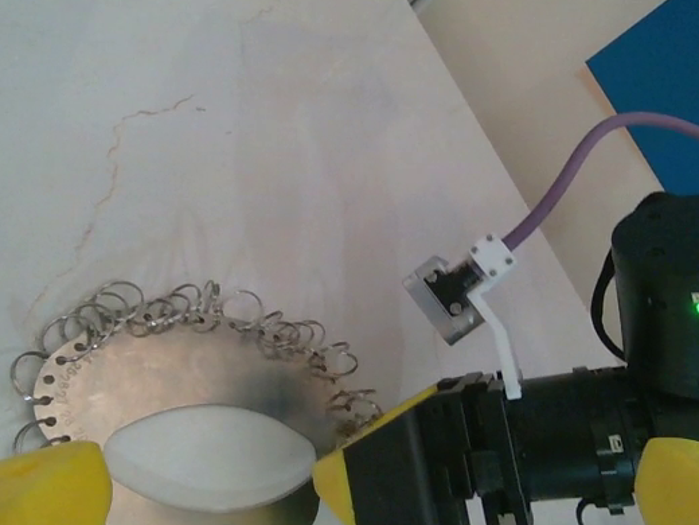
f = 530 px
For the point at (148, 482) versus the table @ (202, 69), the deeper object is the table @ (202, 69).
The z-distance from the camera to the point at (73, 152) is 29 centimetres.
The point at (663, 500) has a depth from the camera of 8 centimetres.
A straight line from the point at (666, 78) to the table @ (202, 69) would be 51 centimetres long.
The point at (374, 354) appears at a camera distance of 36 centimetres.
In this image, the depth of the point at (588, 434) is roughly 21 centimetres.
